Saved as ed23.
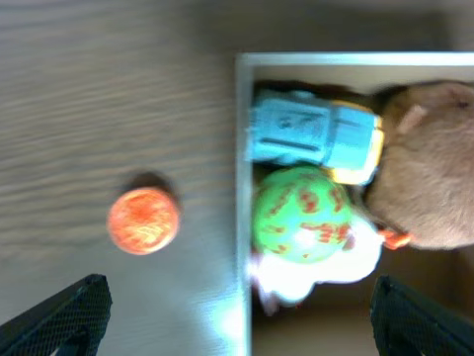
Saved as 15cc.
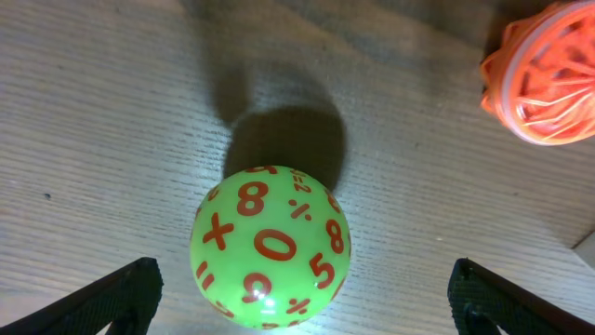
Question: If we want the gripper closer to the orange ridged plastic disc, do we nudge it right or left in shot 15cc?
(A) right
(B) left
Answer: (A) right

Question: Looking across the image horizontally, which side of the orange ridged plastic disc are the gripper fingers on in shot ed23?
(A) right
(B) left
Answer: (A) right

